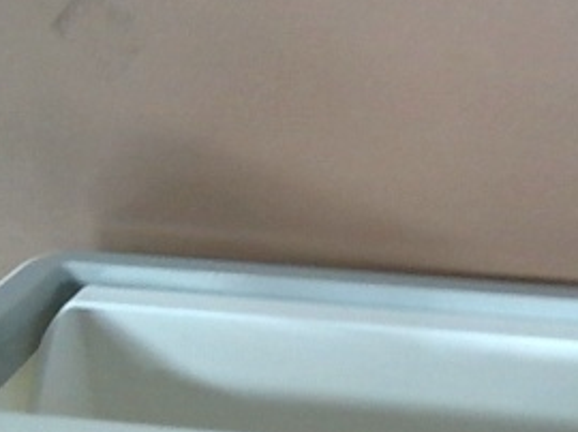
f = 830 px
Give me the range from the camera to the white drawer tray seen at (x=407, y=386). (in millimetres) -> 248 mm
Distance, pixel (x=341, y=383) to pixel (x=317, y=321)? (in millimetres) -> 22 mm
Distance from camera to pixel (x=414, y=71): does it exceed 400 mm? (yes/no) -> No
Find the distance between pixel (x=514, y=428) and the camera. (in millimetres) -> 245 mm
